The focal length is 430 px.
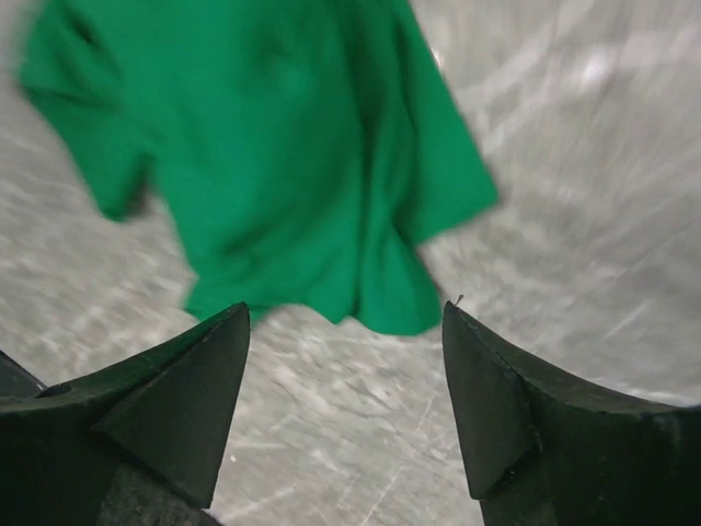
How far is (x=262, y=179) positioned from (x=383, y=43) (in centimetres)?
9.2

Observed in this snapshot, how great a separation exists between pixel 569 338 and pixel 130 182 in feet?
0.970

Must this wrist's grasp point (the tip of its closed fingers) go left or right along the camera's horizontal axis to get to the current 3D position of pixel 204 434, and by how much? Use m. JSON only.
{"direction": "left", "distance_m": 0.033}

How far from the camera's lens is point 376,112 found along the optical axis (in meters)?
0.221

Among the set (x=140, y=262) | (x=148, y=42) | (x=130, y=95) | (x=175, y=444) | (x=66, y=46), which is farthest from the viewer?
(x=140, y=262)

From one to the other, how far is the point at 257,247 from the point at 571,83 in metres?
0.186

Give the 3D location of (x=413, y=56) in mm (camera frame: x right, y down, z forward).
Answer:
(29, -108, 225)

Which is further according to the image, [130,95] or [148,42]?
[130,95]

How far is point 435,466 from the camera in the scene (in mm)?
293

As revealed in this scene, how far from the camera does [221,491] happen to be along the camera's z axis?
14.31 inches

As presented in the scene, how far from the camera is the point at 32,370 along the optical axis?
398mm

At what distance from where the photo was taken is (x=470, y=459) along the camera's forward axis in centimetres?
11.0

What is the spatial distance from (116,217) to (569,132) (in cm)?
29.0

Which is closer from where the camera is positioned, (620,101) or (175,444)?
(175,444)

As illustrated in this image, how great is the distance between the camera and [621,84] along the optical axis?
205mm

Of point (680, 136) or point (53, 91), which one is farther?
point (53, 91)

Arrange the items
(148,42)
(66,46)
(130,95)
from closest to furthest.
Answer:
(148,42) < (130,95) < (66,46)

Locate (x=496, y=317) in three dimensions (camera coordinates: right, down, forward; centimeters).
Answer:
(8.1, 3.3, 25.3)

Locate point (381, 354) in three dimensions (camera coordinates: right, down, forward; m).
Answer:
(0.015, 0.061, 0.282)

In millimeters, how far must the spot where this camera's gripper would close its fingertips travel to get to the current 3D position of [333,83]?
120

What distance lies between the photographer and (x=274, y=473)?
33.9 cm

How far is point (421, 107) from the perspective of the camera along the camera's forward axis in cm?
23.2

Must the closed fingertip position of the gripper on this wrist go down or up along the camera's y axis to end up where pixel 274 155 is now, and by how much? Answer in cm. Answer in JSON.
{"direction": "up", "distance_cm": 7.2}

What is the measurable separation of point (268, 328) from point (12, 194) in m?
0.243

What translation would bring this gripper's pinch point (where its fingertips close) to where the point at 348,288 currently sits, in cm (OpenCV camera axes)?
(-0.1, -0.2, 10.7)

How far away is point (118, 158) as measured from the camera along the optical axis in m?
0.291

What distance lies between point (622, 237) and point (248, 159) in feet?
0.649
